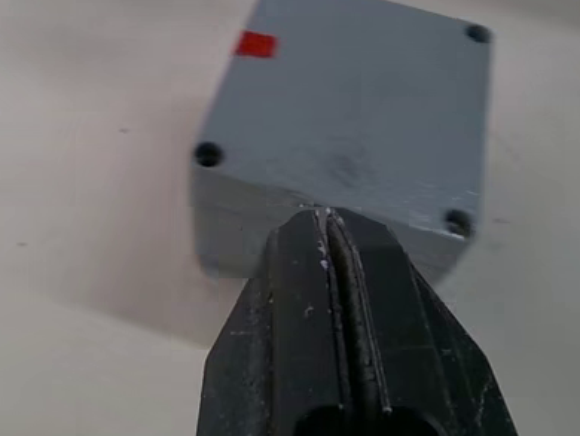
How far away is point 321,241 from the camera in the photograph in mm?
82

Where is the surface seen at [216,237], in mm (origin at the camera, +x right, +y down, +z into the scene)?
(-22, 5, 170)

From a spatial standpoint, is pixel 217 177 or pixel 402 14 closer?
pixel 217 177

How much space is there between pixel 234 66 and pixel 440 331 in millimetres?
110

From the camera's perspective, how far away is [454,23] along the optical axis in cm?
17.7

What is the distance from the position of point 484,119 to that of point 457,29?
3.5 centimetres

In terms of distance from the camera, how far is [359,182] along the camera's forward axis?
145mm

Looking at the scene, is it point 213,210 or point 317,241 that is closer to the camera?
point 317,241

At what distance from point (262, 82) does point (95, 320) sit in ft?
0.290

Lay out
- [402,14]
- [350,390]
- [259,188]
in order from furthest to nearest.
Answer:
1. [402,14]
2. [259,188]
3. [350,390]

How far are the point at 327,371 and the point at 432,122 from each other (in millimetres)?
109

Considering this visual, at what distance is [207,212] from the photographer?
16.0 cm

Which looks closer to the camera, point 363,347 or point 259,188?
point 363,347

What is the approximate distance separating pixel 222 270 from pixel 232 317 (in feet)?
0.377

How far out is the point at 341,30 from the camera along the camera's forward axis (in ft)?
0.559

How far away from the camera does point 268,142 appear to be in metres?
0.148

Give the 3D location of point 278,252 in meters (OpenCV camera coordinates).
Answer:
(-0.002, 0.004, 0.079)

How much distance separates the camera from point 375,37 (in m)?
0.170

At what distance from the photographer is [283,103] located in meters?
0.154

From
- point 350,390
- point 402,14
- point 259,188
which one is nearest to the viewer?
point 350,390

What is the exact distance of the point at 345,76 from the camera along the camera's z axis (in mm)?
161

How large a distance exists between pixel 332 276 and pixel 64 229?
0.458 ft

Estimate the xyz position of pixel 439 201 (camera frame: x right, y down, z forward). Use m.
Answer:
(0.036, -0.004, 0.145)
